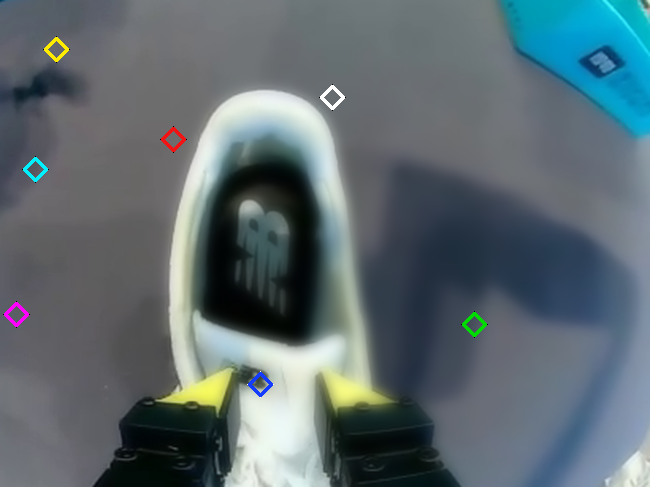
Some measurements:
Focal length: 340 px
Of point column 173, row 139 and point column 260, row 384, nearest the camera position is point column 260, row 384.
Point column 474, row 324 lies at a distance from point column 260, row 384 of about 0.206m.
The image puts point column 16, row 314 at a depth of 0.164m.
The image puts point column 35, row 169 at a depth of 0.174m.
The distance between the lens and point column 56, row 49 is 0.178m.
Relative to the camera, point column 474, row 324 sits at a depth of 0.252m.
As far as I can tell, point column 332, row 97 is 0.233m from the camera.
